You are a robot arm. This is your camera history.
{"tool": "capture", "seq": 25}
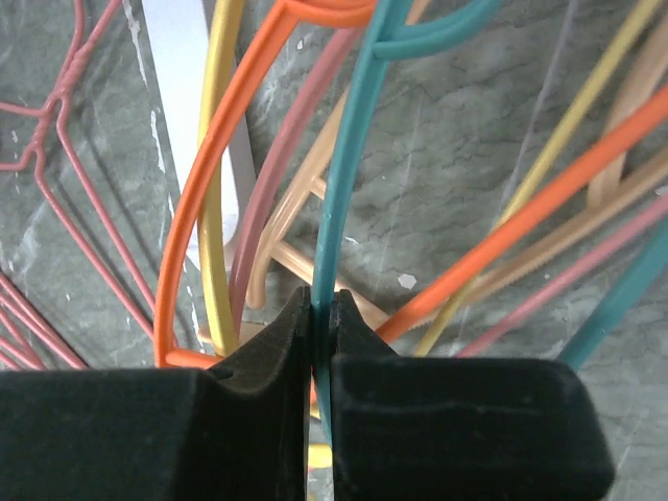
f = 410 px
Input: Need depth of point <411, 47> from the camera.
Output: around 9.8 centimeters
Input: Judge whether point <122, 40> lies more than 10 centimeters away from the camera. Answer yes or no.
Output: yes
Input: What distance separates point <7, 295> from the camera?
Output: around 26.6 centimeters
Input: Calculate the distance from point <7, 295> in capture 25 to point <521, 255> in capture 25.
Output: around 30.9 centimeters
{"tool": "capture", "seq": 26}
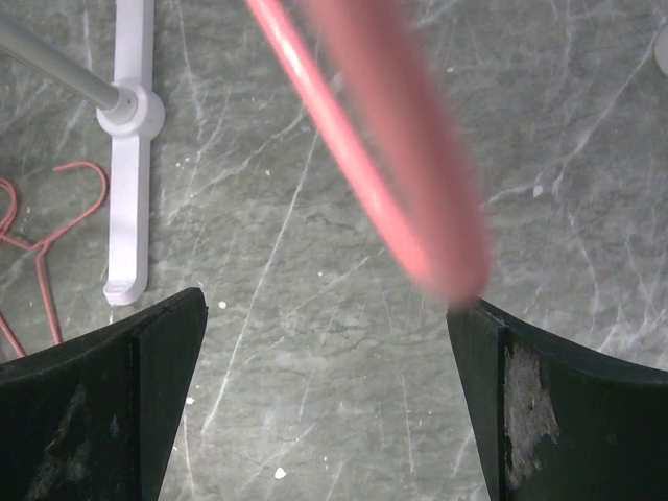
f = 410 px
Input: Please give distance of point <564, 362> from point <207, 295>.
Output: around 35.4 centimeters
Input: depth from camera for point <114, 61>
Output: around 42.4 centimeters
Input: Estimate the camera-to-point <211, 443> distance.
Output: around 37.7 centimeters
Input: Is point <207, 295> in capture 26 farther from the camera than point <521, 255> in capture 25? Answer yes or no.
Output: yes
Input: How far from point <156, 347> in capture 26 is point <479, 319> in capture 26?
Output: around 8.9 centimeters
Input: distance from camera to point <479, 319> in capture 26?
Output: around 11.6 centimeters
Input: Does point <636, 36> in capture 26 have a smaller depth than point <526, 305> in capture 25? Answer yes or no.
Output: no
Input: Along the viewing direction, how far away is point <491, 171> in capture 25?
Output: around 15.9 centimeters
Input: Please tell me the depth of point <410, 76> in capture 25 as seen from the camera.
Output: around 16.1 centimeters
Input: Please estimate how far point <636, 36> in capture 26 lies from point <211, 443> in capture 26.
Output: around 52.1 centimeters
